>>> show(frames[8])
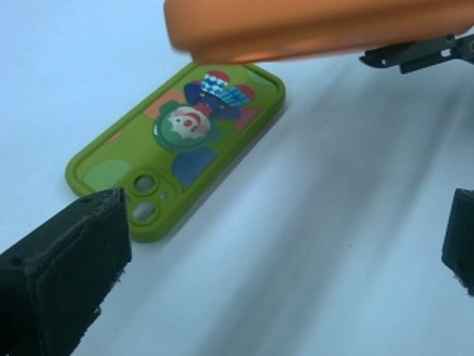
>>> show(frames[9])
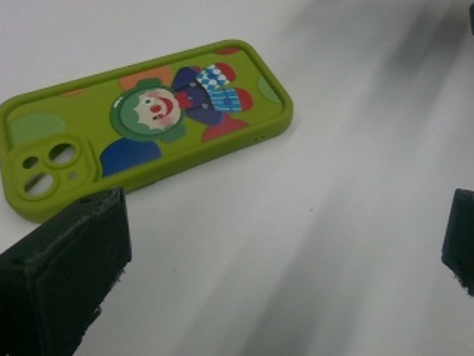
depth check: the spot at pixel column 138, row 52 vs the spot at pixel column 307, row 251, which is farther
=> The spot at pixel column 138, row 52.
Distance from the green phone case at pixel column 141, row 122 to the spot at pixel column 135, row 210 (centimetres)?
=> Approximately 4.7 centimetres.
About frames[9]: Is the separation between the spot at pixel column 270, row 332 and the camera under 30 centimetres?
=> Yes.
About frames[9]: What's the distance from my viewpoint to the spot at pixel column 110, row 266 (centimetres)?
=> Approximately 7.9 centimetres.
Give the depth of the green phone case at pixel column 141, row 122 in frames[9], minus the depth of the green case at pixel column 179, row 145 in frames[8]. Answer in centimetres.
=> -3.5 centimetres.
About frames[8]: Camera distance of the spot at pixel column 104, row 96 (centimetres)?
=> Approximately 24.6 centimetres.
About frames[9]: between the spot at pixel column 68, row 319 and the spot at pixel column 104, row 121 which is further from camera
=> The spot at pixel column 104, row 121.
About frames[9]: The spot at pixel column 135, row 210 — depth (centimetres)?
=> Approximately 16.2 centimetres.
